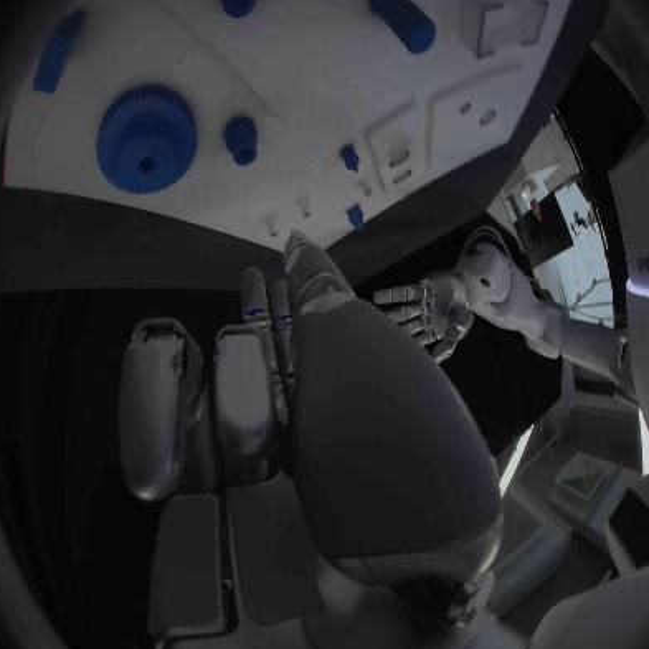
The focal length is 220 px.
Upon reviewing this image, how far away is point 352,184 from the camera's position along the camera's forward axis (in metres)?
0.240

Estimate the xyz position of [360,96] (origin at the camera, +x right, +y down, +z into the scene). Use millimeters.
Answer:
(25, -141, 135)

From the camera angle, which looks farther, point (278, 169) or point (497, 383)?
point (497, 383)

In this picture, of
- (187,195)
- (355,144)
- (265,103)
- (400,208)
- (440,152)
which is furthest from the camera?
(400,208)

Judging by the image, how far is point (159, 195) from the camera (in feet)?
0.439

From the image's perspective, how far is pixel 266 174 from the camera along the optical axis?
0.175 m

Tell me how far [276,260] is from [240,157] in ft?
0.697

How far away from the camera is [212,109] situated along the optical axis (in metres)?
0.102

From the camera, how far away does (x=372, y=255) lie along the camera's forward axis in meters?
0.536

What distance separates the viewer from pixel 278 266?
1.186 ft

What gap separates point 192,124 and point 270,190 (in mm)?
103

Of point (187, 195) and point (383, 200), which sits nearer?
point (187, 195)

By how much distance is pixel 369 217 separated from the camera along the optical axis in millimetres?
336

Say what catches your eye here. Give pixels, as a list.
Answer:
- gear [146,132]

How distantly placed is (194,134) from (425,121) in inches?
8.09

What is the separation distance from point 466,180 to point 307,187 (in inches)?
12.84

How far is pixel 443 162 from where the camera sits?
247 mm

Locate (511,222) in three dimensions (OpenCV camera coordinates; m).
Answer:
(1.342, -0.608, 1.189)
